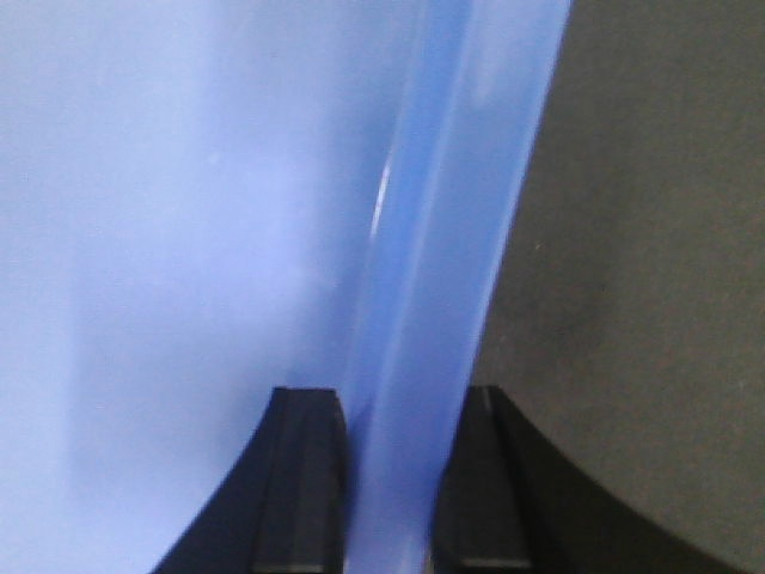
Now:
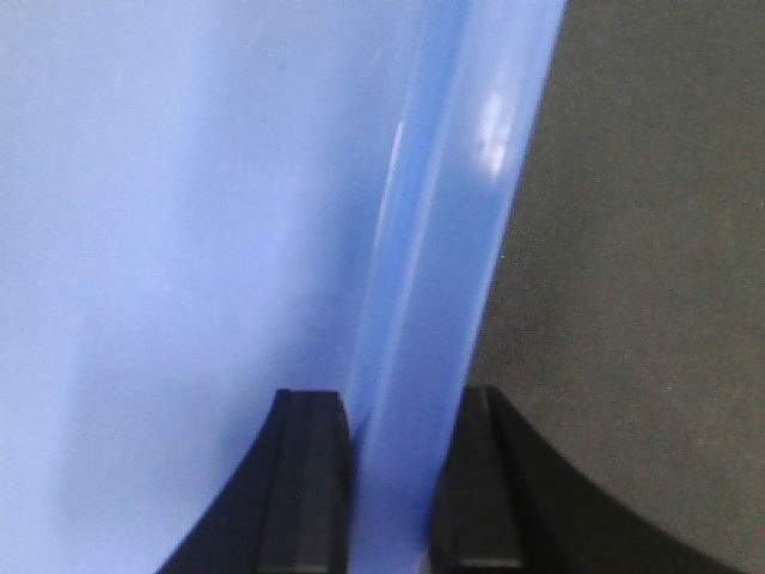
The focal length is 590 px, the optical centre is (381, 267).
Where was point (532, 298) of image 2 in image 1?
[575, 291]
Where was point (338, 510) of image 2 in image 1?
on the gripper
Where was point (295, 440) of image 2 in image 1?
on the gripper
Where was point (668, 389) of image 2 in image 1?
[740, 384]
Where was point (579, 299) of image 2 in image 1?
[630, 288]
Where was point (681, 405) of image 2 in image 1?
[756, 402]
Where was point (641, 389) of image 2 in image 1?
[708, 386]
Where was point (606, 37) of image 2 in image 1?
out of view
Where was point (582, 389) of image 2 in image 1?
[639, 390]
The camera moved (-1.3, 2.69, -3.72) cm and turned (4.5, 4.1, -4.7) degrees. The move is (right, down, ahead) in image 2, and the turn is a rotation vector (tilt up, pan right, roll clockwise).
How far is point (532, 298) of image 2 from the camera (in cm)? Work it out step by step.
Match in image 1: (575, 291)
Lens distortion: small
With the camera's turn undone = (575, 291) rotated by (-4.5, -4.1, 4.7) degrees = (526, 351)
Parallax in y = 351 - 298 = 53 px
Pixels from centre = 351 - 267 = 84 px
Depth = (focal length · move down - pixels from centre · move ahead) / parallax = (590 · 2.69 - 84 · (-3.72)) / 53 = (1587.1 - (-312.48)) / 53 = 1899.58 / 53 = 35.8 cm
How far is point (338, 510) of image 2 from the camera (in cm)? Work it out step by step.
Match in image 1: it moves with the camera, so can't triangulate
Depth ≈ 8.2 cm
